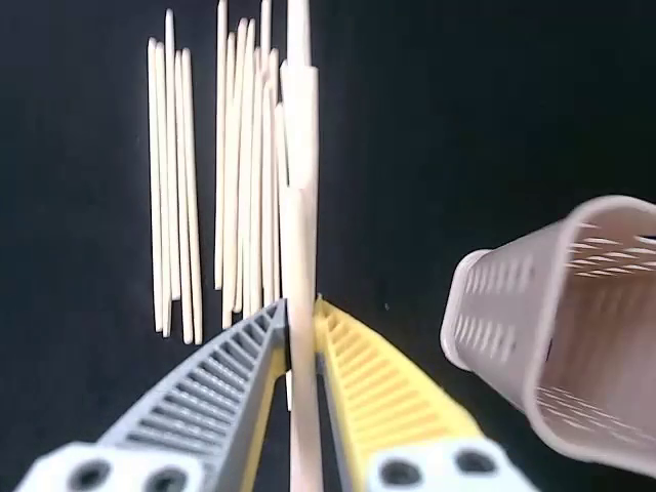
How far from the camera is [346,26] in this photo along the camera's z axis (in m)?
0.328

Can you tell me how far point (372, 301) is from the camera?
29.9cm

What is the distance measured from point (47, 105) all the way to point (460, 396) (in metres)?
0.351

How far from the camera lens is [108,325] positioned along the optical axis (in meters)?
0.314

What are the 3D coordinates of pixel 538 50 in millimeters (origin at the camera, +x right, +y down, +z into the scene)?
(149, -127, 314)

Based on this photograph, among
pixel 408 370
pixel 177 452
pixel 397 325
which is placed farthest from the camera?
pixel 397 325

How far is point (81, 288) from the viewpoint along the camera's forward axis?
0.320m

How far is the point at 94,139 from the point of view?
33.5cm

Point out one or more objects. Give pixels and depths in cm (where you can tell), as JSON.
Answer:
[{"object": "wooden chopstick", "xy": [298, 196]}, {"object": "loose chopsticks", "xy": [231, 174], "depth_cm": 32.0}]

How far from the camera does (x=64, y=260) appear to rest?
1.065 feet

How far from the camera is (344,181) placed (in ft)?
1.026

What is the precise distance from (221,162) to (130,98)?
0.279 feet

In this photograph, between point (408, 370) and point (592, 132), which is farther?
point (592, 132)

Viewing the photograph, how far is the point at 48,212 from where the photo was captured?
331 mm

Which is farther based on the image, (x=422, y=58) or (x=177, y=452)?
(x=422, y=58)

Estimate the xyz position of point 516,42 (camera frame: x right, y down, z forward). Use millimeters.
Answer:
(134, -134, 316)

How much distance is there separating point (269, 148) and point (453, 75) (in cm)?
13.4

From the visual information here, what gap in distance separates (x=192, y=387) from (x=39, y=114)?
1.078ft
